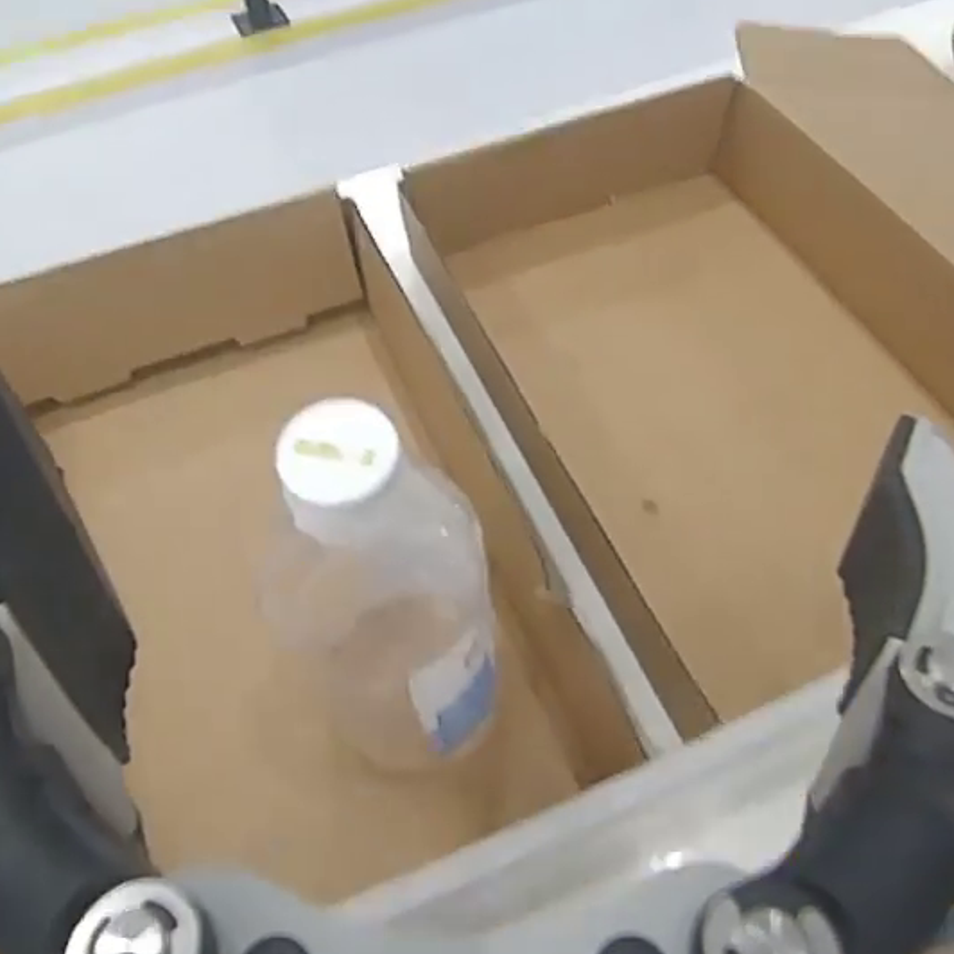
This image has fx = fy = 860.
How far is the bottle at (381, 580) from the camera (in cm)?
23.8
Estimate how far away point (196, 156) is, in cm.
198.2
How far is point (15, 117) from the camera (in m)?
2.129
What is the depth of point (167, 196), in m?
1.896
